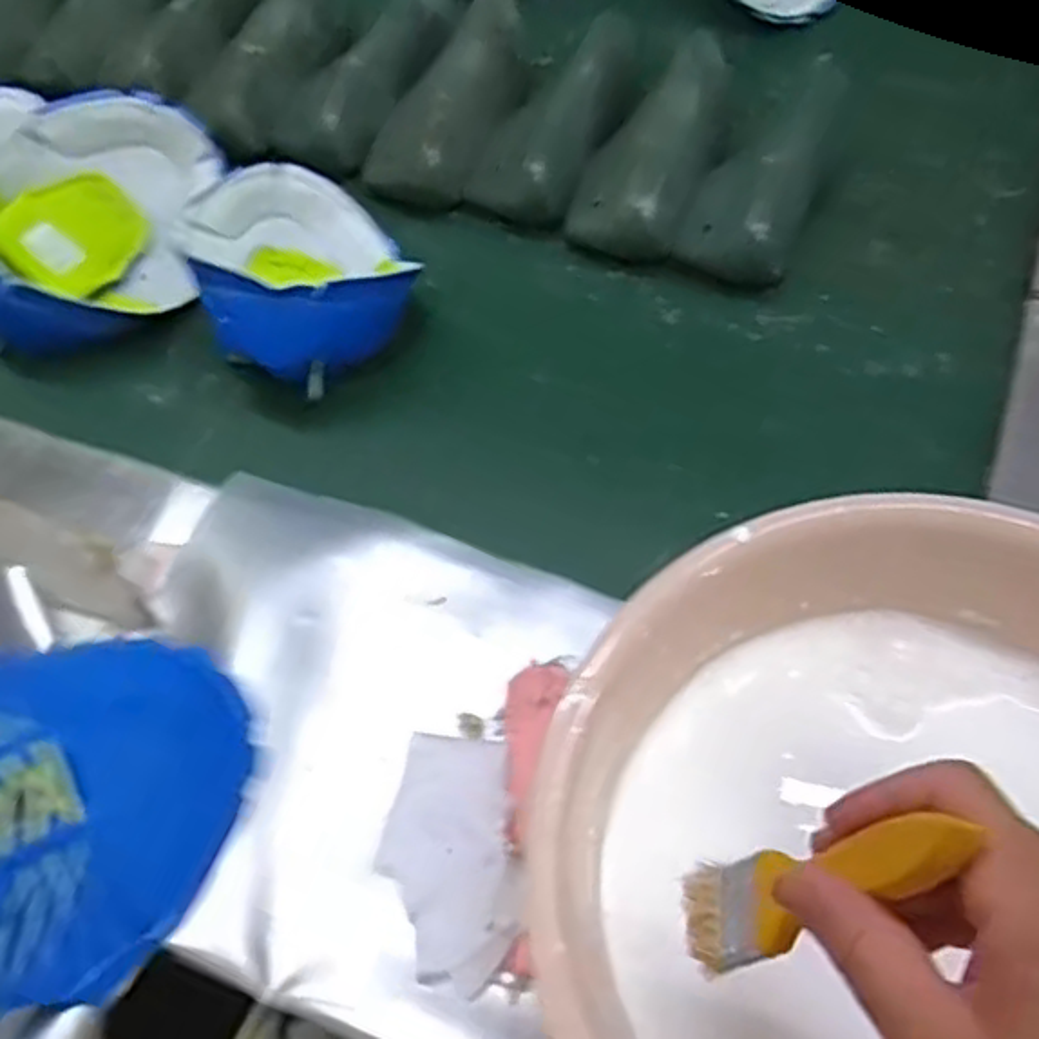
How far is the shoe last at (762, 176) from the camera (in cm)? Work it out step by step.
Edge pixels: (826, 54), (725, 283)
Physical size across the view: about 18.2 cm
Apparent size = sqrt((826 - 725)^2 + (283 - 54)^2) = 250 px
Focal length: about 1030 px
Distance = focal length * physical size / apparent size = 1030 * 18.2 / 250 = 75.0 cm
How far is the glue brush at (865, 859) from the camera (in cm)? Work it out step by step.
Edge pixels: (685, 927), (984, 834)
Physical size across the view: about 10.0 cm
Apparent size = sqrt((984 - 685)^2 + (927 - 834)^2) = 313 px
Distance = focal length * physical size / apparent size = 1030 * 10.0 / 313 = 32.9 cm
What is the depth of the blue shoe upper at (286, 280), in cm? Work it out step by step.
Edge pixels: (203, 193), (371, 356)
Physical size across the view: about 15.8 cm
Apparent size = sqrt((371 - 203)^2 + (356 - 193)^2) = 234 px
Distance = focal length * physical size / apparent size = 1030 * 15.8 / 234 = 69.5 cm
